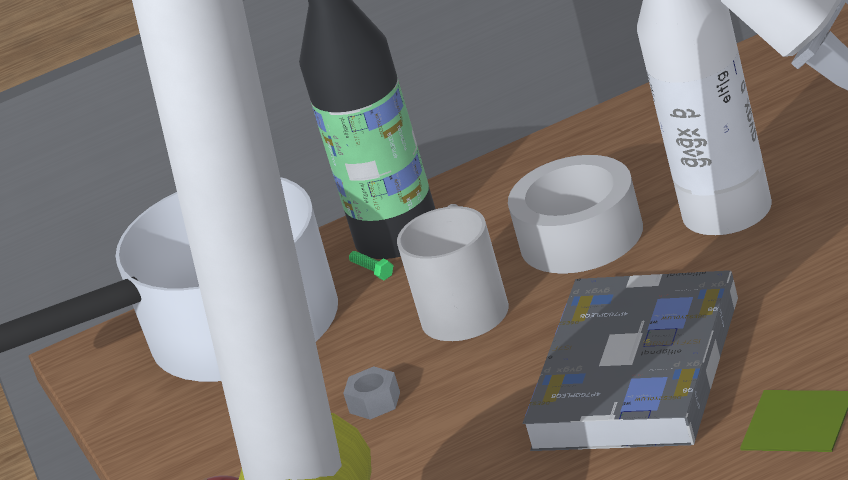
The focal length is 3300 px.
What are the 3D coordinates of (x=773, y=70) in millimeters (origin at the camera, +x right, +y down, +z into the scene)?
(311, -151, 2931)

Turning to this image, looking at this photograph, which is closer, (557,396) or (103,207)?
(557,396)

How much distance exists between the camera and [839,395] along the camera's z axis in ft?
8.210

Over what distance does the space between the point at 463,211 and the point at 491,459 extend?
25.0 centimetres

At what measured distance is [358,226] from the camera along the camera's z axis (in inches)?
110.99

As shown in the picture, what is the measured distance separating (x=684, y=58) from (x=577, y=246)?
0.190 meters

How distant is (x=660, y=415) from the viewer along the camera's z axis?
8.183 ft

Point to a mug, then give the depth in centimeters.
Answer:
[453,273], 265.9 centimeters

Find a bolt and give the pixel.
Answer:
(372, 264)

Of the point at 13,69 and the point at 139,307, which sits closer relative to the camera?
the point at 139,307

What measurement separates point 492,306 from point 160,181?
47.9 centimetres

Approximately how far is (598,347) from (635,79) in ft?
2.181

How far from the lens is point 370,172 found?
9.114 feet

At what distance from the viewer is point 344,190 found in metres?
2.803

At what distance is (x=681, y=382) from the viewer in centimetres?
252.3

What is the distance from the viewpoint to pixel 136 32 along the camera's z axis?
5.299m

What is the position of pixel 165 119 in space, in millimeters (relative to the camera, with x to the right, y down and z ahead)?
(-169, -79, 2159)

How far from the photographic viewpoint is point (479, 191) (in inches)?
113.43
